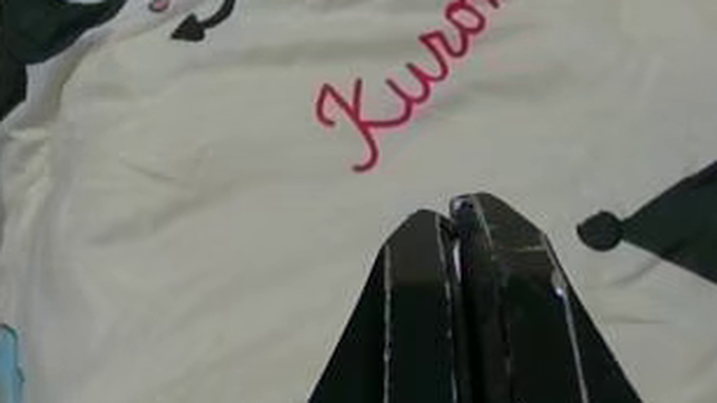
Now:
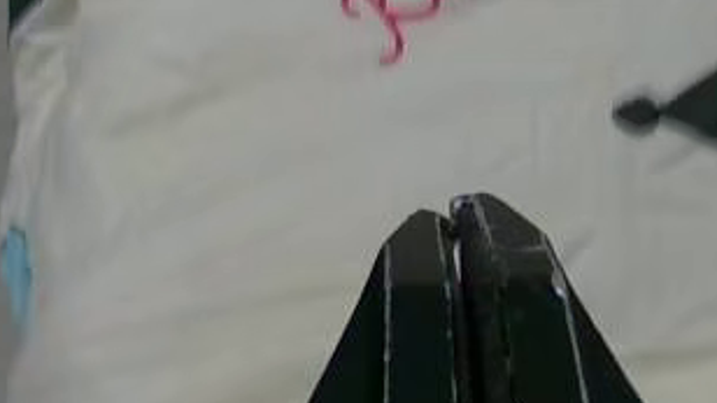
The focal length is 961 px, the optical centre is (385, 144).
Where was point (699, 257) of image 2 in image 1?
[660, 370]
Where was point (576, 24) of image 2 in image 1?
[541, 134]
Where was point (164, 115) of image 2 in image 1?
[148, 224]
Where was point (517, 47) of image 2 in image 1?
[486, 158]
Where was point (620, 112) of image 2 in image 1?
[585, 226]
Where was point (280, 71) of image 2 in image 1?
[260, 180]
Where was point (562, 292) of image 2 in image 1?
on the gripper
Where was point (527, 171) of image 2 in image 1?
hidden
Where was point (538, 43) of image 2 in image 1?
[506, 153]
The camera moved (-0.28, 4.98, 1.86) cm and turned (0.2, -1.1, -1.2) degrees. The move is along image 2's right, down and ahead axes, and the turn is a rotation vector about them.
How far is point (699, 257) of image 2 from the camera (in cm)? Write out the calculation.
Same point in image 1: (660, 370)
Lens distortion: small
Without the rotation = (660, 370) rotated by (-0.2, 1.1, 1.2) degrees = (675, 381)
Parallax in y = 381 − 257 = 124 px
Pixels from centre = 381 − 144 = 237 px
Depth = (focal length × move down − pixels from centre × move ahead) ÷ parallax = (961 × 4.98 − 237 × 1.86) ÷ 124 = (4785.78 − 440.82) ÷ 124 = 4344.96 ÷ 124 = 35.0 cm
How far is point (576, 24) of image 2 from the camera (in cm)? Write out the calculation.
Same point in image 1: (541, 134)
Lens distortion: small
Without the rotation = (541, 134) rotated by (-0.2, 1.1, 1.2) degrees = (560, 141)
Parallax in y = 141 − 24 = 117 px
Pixels from centre = 141 − 144 = -3 px
Depth = (focal length × move down − pixels from centre × move ahead) ÷ parallax = (961 × 4.98 − (-3) × 1.86) ÷ 117 = (4785.78 − (-5.58)) ÷ 117 = 4791.36 ÷ 117 = 41.0 cm
